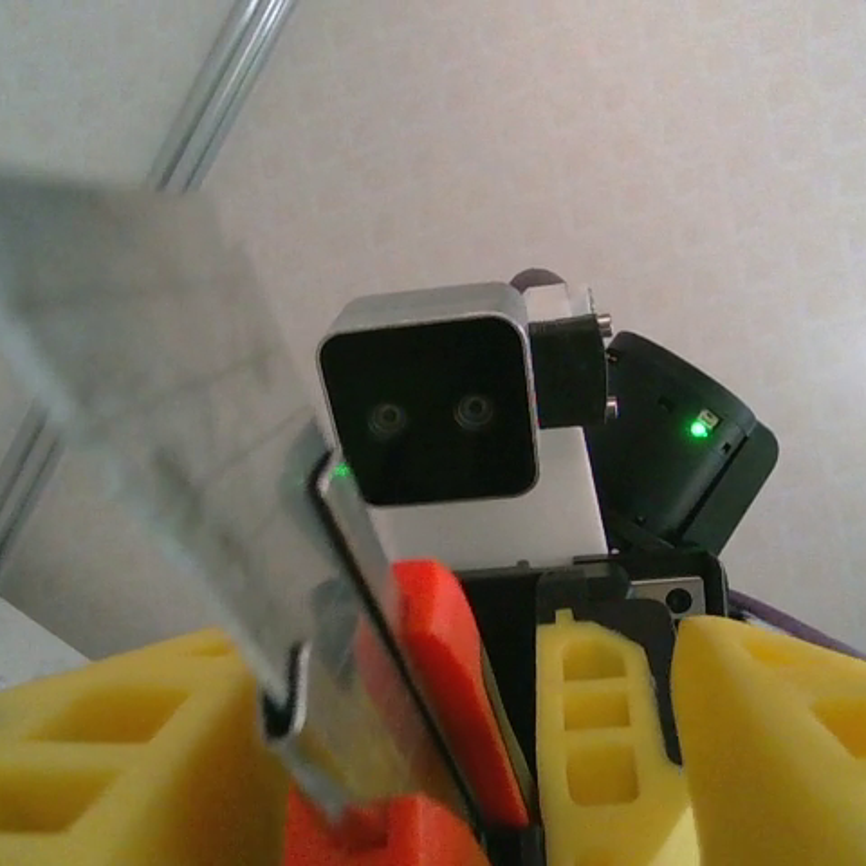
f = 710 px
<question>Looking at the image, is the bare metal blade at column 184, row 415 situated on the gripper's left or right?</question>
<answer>Left</answer>
